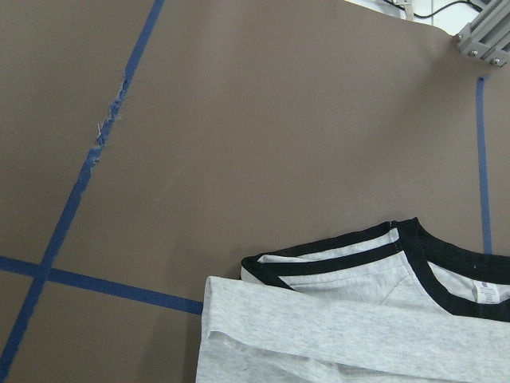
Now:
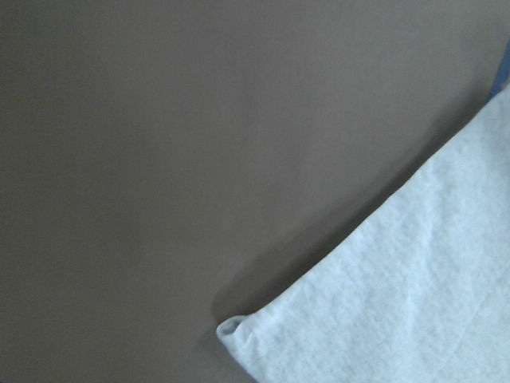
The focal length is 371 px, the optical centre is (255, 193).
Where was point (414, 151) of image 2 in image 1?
out of view
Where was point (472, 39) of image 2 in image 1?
out of view
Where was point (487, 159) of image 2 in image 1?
out of view
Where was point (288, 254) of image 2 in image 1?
out of view
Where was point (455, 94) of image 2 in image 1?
out of view
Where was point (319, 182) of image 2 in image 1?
out of view
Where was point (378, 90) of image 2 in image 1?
out of view
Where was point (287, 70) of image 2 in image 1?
out of view
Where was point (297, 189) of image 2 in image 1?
out of view
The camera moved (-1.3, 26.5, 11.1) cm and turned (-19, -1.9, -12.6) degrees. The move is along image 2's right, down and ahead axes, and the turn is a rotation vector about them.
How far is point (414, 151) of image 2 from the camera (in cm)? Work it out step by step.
In image 1: out of view, so can't triangulate
Depth by eye ≈ 22.9 cm
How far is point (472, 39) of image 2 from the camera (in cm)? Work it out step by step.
In image 1: out of view, so can't triangulate
Depth by eye ≈ 24.1 cm
